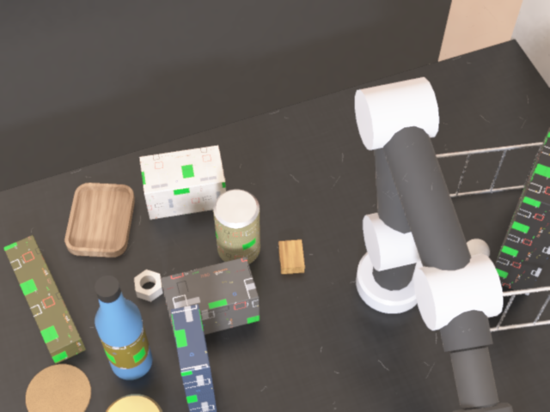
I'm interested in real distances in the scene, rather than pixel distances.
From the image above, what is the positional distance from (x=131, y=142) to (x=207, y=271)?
65.5 centimetres

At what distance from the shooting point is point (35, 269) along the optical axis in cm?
133.5

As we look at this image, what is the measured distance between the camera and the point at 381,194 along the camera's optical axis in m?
1.195

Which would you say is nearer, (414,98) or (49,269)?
(414,98)

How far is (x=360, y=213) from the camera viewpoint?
1438mm

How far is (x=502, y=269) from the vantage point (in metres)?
1.333

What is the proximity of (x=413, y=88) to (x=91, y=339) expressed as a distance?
0.591 m

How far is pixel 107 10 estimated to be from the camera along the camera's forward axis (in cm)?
155.8

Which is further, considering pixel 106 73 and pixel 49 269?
pixel 106 73

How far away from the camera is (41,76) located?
162.8 cm

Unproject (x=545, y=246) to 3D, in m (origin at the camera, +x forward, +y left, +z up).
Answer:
(1.244, -0.373, -0.056)

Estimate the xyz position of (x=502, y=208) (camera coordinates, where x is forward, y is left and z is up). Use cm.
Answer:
(144.3, -36.4, -0.3)

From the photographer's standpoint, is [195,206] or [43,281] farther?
[195,206]

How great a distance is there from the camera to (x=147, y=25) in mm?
1620

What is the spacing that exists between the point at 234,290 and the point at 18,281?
0.324 meters

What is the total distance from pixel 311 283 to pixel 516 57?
1.947ft

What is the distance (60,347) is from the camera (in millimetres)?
1269
